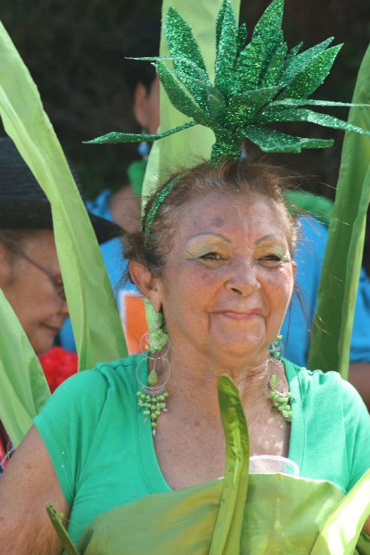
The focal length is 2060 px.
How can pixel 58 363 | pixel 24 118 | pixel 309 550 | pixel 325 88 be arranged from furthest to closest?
pixel 325 88 > pixel 58 363 > pixel 24 118 > pixel 309 550

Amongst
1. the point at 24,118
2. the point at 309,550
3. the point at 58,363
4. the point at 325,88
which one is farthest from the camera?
the point at 325,88

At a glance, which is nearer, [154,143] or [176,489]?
[176,489]

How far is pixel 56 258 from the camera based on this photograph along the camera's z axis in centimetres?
547

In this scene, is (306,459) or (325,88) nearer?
(306,459)

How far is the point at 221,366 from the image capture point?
364 cm

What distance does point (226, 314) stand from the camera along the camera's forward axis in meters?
3.49

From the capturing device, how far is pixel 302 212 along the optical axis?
13.0 ft

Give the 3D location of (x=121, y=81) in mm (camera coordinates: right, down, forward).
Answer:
(-350, -1077, 11284)

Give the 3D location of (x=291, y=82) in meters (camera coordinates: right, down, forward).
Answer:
(0.19, -0.34, 3.62)

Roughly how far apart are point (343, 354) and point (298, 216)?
36cm

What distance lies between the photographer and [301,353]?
5.39 meters

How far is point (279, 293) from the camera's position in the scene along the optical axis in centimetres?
356

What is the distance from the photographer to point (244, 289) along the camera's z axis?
11.4ft

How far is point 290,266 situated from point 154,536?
654 mm

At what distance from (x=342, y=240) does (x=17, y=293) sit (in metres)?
1.32

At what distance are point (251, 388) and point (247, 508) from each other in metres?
0.50

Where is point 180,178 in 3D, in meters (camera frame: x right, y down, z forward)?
(-0.01, -0.18, 3.80)

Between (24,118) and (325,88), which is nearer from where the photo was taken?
(24,118)

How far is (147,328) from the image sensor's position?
14.8ft

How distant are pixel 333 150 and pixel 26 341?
634cm

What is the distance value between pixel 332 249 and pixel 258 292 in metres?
0.80

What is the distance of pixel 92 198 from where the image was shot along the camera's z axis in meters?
10.6
